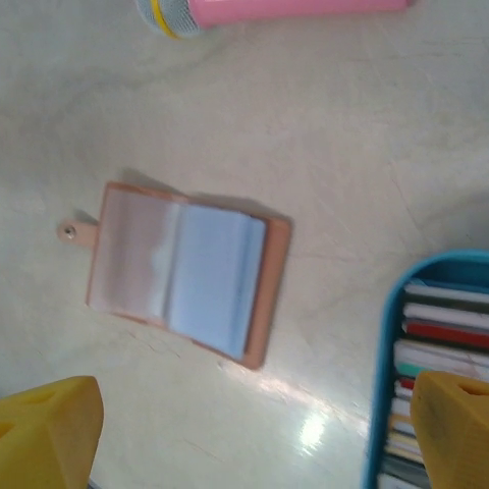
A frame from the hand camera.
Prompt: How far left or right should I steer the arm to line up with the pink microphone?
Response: left 51 millimeters

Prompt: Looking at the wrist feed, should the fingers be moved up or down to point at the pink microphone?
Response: up

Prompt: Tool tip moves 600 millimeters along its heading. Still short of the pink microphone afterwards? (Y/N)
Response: N

